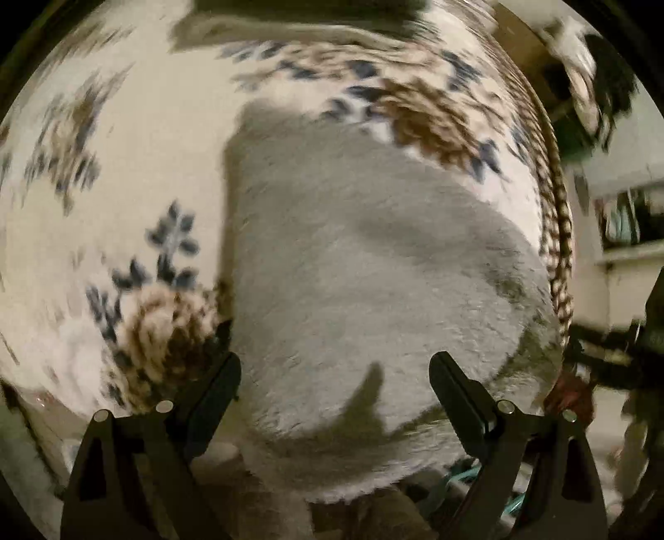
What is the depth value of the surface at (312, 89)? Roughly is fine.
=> 22 cm, roughly.
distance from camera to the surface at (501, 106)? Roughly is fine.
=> Approximately 30 cm.
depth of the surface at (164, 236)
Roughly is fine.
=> Approximately 20 cm.
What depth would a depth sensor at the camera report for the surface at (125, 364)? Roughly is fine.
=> It's about 19 cm away.
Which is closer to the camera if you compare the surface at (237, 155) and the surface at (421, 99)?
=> the surface at (237, 155)
